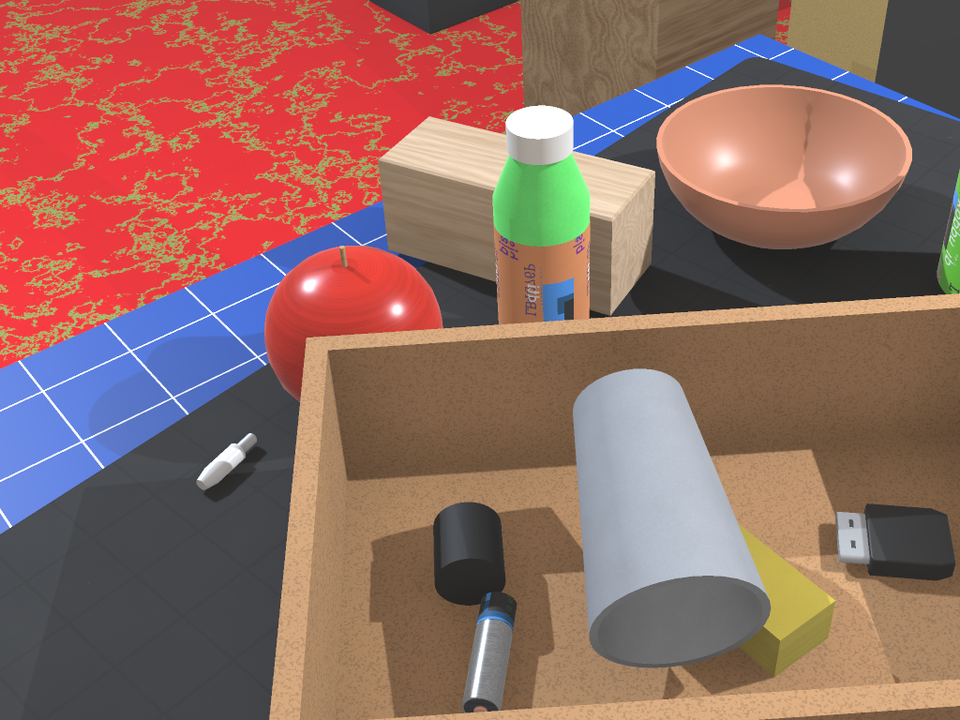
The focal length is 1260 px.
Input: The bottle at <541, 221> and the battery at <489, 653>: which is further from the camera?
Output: bottle
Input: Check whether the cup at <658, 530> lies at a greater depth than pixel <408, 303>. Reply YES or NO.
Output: NO
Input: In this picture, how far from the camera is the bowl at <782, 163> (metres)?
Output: 0.742
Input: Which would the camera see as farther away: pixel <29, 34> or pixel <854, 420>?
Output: pixel <29, 34>
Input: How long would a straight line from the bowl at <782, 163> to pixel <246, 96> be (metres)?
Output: 2.072
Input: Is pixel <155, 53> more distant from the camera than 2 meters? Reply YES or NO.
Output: YES
